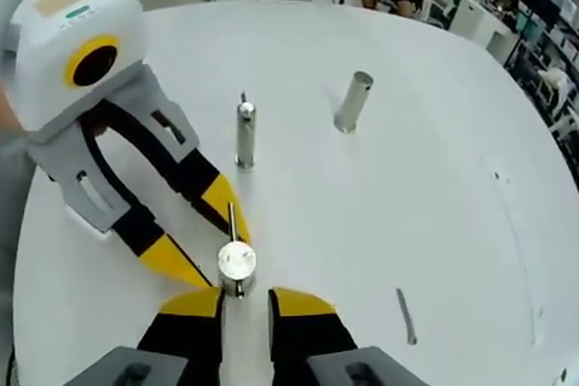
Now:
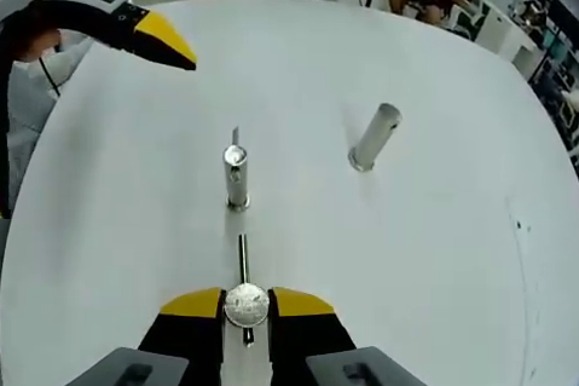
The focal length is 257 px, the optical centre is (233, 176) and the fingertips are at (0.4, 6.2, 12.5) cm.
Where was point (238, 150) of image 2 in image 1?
[249, 104]
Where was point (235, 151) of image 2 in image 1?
[246, 105]
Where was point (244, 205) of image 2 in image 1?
[251, 161]
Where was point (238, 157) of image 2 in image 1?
[250, 109]
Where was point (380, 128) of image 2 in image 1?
[356, 92]
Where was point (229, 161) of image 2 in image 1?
[242, 113]
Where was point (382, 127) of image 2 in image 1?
[359, 90]
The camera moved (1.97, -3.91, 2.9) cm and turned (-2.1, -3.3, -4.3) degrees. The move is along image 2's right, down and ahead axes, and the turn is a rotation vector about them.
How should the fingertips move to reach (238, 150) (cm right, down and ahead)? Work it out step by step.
Match in image 1: (249, 104)
Lens distortion: small
Without the rotation = (249, 104) rotated by (2.1, 3.3, 4.3) degrees = (270, 95)
Parallax in y = 95 - 150 = -55 px
Pixels from centre = 95 - 176 = -81 px
Depth = (focal length · move down - pixels from centre · move ahead) / parallax = (257 · (-3.91) - (-81) · 2.9) / (-55) = (-1004.87 - (-234.9)) / (-55) = -769.97 / (-55) = 14.0 cm
Right of the camera = (x - centre x) · depth / focal length = (238 - 233) · 14.0 / 257 = 0.3 cm
Down from the camera = (y - centre y) · depth / focal length = (150 - 176) · 14.0 / 257 = -1.4 cm
From the fingertips = (right, down, depth) - fingertips = (0.3, -1.4, 14.0) - (0.4, 6.2, 12.5) = (-0.1, -7.6, 1.5) cm
Between the fingers? no
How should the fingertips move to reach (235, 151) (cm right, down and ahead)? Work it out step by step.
Match in image 1: (246, 105)
Lens distortion: small
Without the rotation = (246, 105) rotated by (2.1, 3.3, 4.3) degrees = (267, 96)
Parallax in y = 96 - 151 = -55 px
Pixels from centre = 96 - 176 = -80 px
Depth = (focal length · move down - pixels from centre · move ahead) / parallax = (257 · (-3.91) - (-80) · 2.9) / (-55) = (-1004.87 - (-232)) / (-55) = -772.87 / (-55) = 14.1 cm
Right of the camera = (x - centre x) · depth / focal length = (235 - 233) · 14.1 / 257 = 0.1 cm
Down from the camera = (y - centre y) · depth / focal length = (151 - 176) · 14.1 / 257 = -1.4 cm
From the fingertips = (right, down, depth) - fingertips = (0.1, -1.4, 14.1) - (0.4, 6.2, 12.5) = (-0.3, -7.6, 1.6) cm
Between the fingers? no
